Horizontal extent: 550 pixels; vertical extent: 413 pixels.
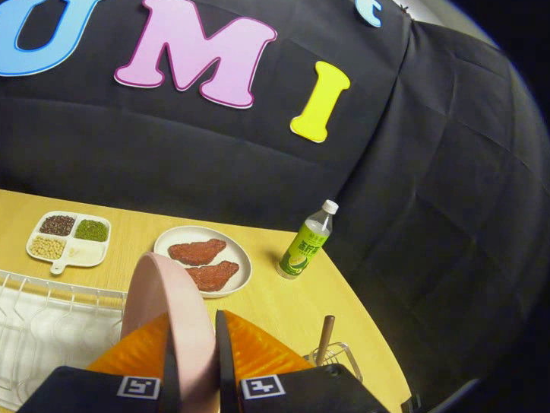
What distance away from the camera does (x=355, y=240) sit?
96.2 centimetres

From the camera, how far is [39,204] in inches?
14.10

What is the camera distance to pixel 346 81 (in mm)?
695

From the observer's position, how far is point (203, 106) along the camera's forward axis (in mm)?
517

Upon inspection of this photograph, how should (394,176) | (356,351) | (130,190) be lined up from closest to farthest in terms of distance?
(356,351) → (130,190) → (394,176)

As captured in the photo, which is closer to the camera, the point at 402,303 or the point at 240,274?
the point at 240,274

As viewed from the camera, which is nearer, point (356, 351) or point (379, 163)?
point (356, 351)

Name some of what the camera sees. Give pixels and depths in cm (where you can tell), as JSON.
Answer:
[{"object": "brown spoon handle", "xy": [325, 338], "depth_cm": 26.2}, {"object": "green bottle", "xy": [308, 242], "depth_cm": 48.7}, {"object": "pink plate", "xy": [175, 309]}, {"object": "wooden table", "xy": [286, 301], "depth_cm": 45.0}]

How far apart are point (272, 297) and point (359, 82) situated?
2.612ft

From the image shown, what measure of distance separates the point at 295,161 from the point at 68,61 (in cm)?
68.3

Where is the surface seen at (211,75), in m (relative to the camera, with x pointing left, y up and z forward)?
(0.121, 0.345, 0.484)

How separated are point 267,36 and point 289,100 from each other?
0.213m

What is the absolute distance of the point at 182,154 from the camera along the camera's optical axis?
555mm

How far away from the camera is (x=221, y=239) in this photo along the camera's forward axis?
510 millimetres

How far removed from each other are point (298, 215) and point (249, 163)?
0.325 meters

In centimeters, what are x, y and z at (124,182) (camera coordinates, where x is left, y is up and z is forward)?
(35.5, 7.1, 51.3)

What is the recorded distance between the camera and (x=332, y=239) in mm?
1024

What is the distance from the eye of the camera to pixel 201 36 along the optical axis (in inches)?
16.36
